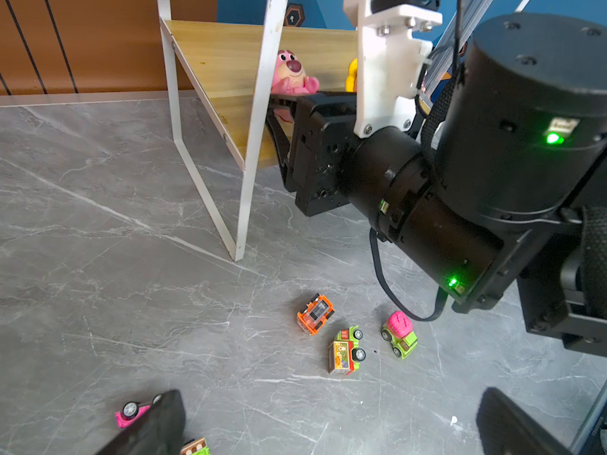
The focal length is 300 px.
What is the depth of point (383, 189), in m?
0.18
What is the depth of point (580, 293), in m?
0.14
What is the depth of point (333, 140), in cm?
18.0
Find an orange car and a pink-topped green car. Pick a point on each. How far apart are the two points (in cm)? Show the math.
Orange car: pixel (313, 316), depth ≈ 35.5 cm
Pink-topped green car: pixel (397, 331), depth ≈ 38.3 cm
Difference in the image plane ≈ 10.7 cm
Depth difference = 38.3 - 35.5 = 2.8 cm
Total distance = √(difference in the image plane² + depth difference²) = √(10.7² + 2.8²) = 11.1 cm
